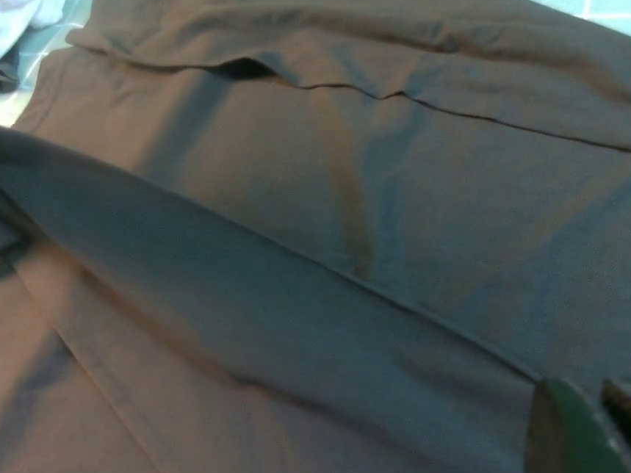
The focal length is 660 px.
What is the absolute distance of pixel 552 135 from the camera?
0.458 metres

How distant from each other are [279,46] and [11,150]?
22.5 cm

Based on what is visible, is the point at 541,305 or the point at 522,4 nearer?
the point at 541,305

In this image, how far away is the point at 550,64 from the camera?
49.0 centimetres

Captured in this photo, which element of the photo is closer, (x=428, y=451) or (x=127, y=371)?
(x=428, y=451)

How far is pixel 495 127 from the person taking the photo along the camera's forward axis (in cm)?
47.2

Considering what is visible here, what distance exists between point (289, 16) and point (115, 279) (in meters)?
0.265

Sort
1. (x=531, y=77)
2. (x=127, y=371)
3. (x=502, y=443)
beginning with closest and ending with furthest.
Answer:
(x=502, y=443), (x=127, y=371), (x=531, y=77)

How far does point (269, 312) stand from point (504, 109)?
0.223m

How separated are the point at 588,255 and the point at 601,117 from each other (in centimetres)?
11.3

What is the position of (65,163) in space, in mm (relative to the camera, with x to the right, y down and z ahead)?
(-169, -49, 465)

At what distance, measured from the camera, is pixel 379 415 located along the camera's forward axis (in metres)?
0.375

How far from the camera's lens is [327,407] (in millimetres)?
384

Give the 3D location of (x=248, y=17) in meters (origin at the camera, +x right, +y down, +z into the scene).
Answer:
(-0.056, -0.186, 0.576)

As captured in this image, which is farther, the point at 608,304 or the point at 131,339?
the point at 131,339

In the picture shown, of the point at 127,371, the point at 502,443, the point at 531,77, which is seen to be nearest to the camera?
the point at 502,443

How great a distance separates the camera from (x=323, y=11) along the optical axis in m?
0.555

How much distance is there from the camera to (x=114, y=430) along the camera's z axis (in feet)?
1.338

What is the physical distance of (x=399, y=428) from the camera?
0.369 metres

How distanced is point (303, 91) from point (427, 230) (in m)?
0.167

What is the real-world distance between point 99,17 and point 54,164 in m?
0.237

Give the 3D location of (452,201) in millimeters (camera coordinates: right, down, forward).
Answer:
(92, -24, 445)

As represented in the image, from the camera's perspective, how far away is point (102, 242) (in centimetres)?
46.2
